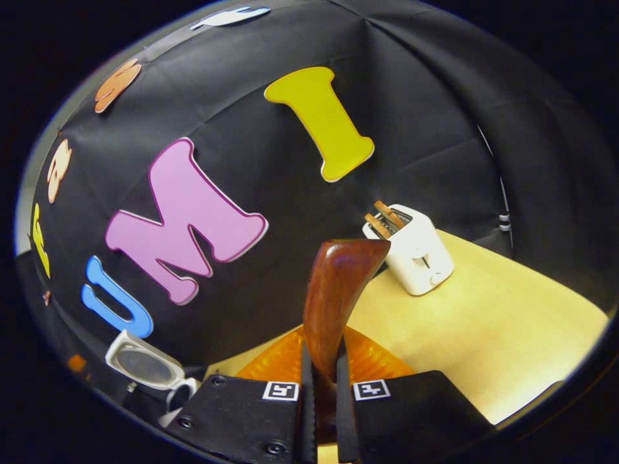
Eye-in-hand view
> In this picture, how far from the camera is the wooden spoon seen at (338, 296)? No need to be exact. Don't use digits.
eight centimetres
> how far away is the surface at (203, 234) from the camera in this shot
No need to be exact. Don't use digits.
forty centimetres
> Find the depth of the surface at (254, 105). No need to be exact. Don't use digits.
thirty-three centimetres
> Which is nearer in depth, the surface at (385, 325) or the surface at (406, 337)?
the surface at (406, 337)
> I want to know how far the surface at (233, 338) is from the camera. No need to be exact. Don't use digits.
fifty-six centimetres
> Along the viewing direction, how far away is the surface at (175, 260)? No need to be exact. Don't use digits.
forty centimetres
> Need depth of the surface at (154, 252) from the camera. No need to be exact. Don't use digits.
thirty-eight centimetres
